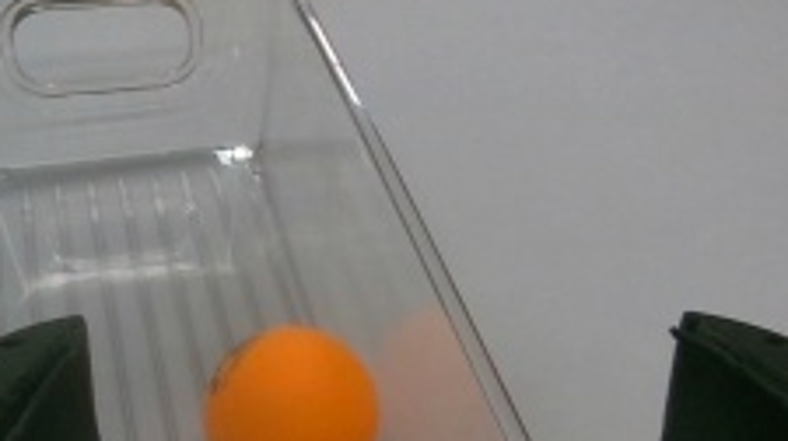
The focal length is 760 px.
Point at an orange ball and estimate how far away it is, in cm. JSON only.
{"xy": [292, 400], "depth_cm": 16.4}
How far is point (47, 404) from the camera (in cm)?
8.2
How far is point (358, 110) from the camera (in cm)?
16.9
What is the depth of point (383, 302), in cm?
23.0
